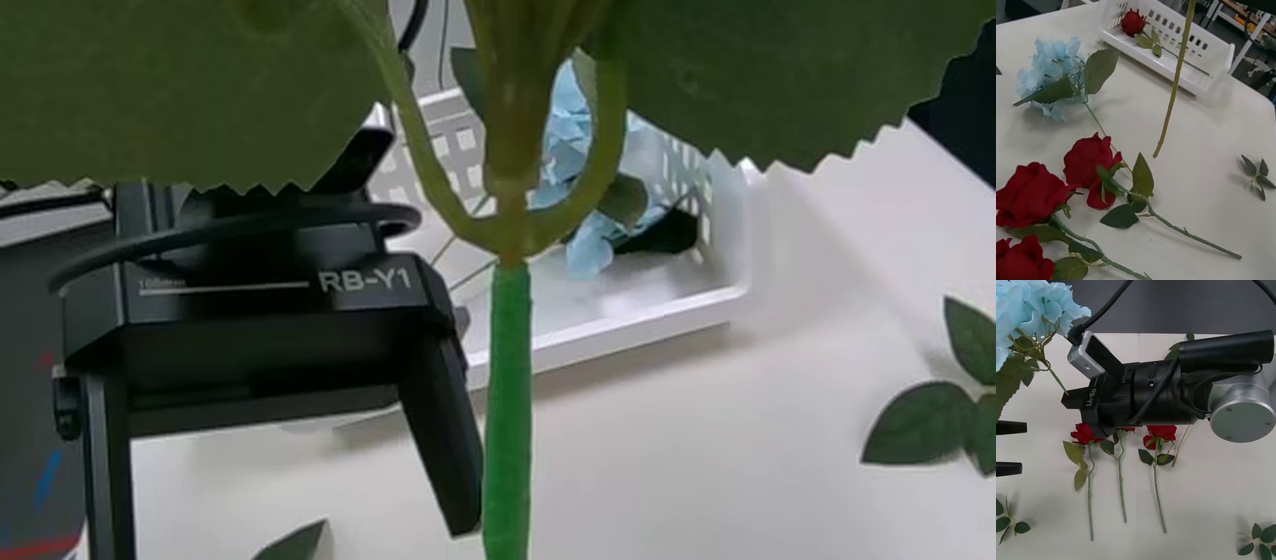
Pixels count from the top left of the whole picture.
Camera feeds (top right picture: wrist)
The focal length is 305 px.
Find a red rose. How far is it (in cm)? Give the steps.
Pixel: (1133, 20)
Endpoints: (1123, 31), (1140, 15)
Apparent span = √((1140 − 1123)² + (31 − 15)²) = 23 px
True span ≈ 7.0 cm
Depth = focal length × true span ÷ apparent span = 305 × 7.0 ÷ 23 = 92.8 cm
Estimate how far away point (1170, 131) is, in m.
0.65
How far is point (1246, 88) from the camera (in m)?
1.10
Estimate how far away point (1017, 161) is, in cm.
42.0
